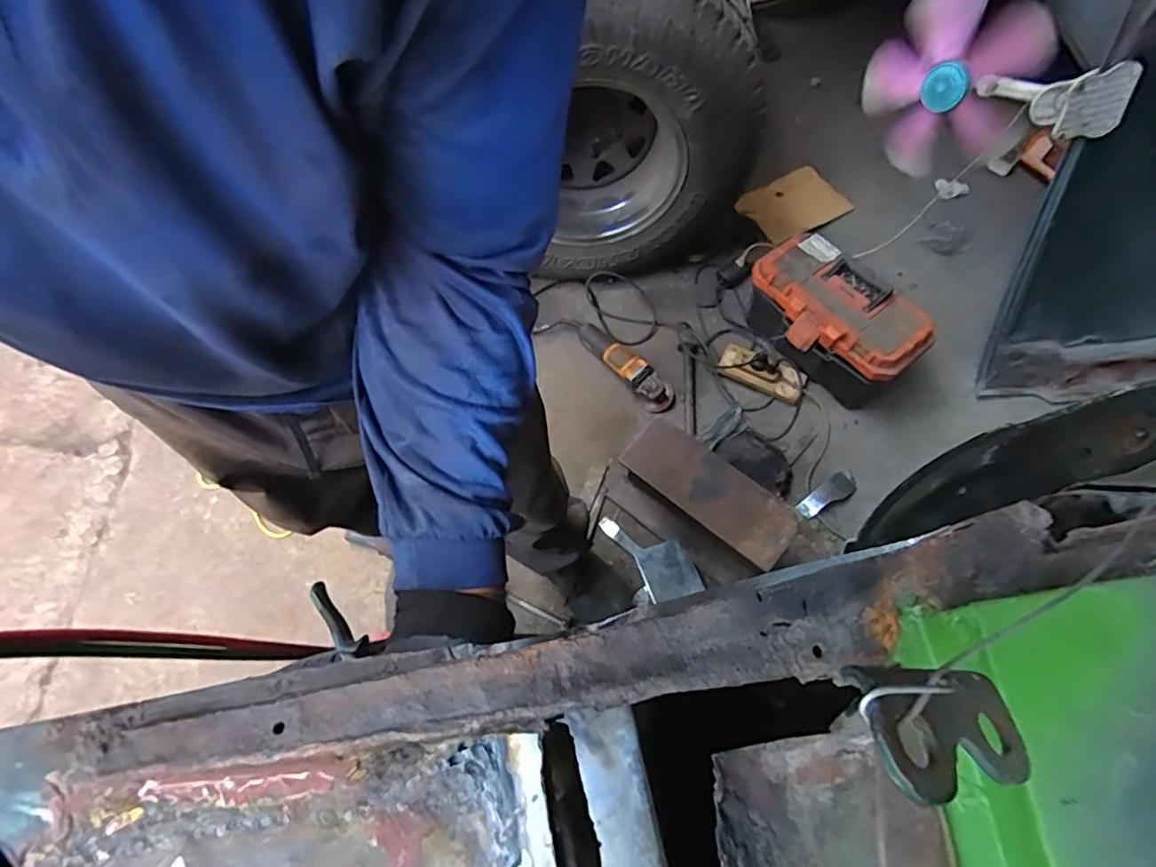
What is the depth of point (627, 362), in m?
1.359
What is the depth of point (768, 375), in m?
1.355
